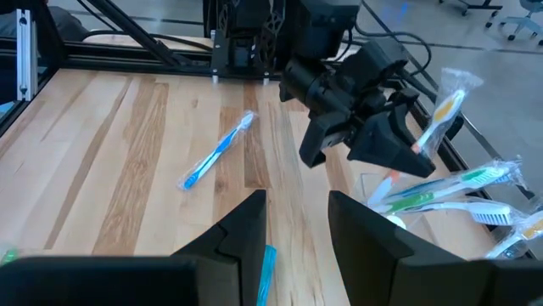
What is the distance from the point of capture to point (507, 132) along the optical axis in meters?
2.121

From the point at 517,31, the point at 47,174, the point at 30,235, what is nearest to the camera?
the point at 30,235

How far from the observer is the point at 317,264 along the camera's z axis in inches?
13.36

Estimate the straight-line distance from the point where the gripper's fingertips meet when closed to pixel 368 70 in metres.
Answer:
0.217

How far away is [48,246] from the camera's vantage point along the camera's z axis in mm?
313

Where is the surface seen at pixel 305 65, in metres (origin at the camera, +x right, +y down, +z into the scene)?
(0.042, -0.109, 0.336)

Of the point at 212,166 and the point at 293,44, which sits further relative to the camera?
the point at 212,166

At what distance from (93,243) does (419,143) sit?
1.239 feet

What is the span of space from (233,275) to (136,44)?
2.256ft

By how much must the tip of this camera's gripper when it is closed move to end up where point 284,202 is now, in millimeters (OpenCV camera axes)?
(8, 51, 286)

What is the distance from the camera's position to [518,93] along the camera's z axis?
2557 millimetres

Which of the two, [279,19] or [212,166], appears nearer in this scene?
[279,19]

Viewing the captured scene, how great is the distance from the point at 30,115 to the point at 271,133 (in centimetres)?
39.6

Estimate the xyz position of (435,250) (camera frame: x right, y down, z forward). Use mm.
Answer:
(37, 22, 62)

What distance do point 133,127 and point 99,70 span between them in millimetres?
197

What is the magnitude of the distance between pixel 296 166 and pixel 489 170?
10.14 inches

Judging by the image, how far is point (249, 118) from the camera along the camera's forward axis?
497 millimetres

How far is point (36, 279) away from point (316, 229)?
1.177 feet

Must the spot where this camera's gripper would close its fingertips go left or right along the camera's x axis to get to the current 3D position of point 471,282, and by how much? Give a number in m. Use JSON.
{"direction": "right", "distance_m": 0.018}

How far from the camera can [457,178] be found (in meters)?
0.264

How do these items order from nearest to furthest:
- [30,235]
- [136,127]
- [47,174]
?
1. [30,235]
2. [47,174]
3. [136,127]

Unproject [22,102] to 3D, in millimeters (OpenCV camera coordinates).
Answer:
(-423, -88, 465)

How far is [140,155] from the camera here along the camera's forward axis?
420mm

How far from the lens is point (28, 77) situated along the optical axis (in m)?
0.473

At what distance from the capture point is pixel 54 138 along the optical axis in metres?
0.420

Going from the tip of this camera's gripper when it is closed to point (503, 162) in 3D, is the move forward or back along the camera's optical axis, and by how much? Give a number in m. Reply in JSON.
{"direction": "forward", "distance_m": 0.123}

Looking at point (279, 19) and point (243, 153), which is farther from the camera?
point (243, 153)
